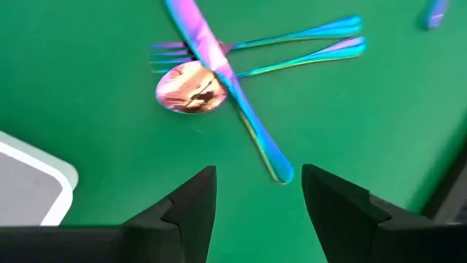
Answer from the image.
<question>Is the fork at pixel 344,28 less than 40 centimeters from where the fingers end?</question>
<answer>yes</answer>
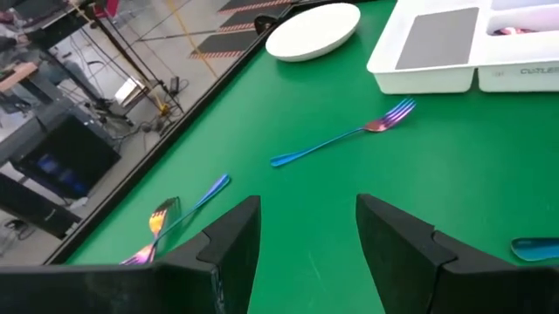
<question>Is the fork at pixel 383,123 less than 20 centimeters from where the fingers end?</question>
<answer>no</answer>
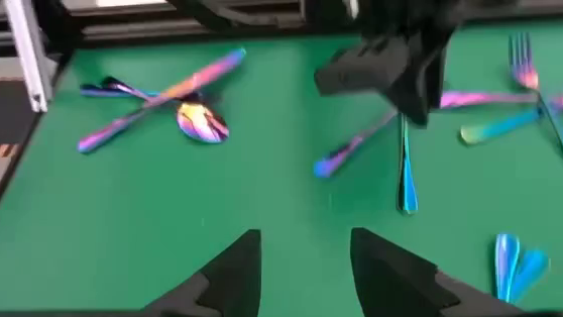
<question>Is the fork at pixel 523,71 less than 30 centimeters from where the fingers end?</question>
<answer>no</answer>
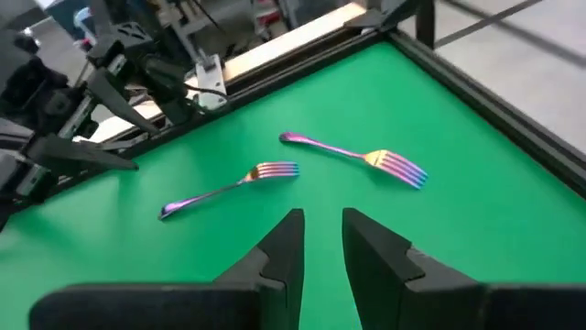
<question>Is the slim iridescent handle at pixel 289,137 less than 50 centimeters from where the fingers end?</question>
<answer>yes</answer>
